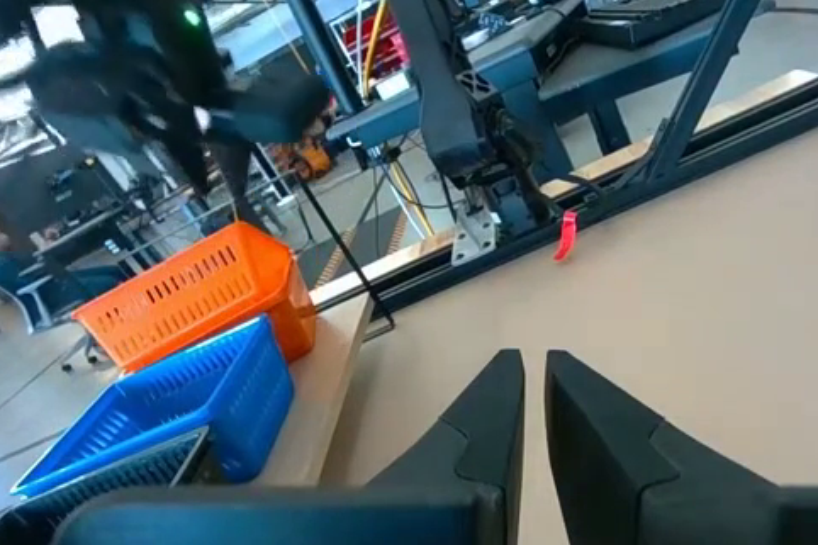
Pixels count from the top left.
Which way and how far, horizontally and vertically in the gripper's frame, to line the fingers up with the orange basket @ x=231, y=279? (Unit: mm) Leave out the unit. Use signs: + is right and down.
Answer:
-237, 113
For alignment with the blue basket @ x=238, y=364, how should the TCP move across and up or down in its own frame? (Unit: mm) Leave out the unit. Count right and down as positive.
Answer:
-179, 128
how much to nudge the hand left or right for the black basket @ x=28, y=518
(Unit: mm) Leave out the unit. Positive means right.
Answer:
-192
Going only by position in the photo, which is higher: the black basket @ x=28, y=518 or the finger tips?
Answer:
the finger tips
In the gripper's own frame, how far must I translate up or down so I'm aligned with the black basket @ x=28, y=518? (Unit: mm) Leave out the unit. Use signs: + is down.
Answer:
109
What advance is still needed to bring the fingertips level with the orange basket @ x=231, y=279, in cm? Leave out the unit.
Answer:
36.2
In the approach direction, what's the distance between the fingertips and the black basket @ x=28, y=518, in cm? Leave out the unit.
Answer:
7.4
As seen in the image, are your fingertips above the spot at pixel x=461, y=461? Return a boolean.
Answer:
true
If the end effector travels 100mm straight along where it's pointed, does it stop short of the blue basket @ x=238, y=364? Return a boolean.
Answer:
true
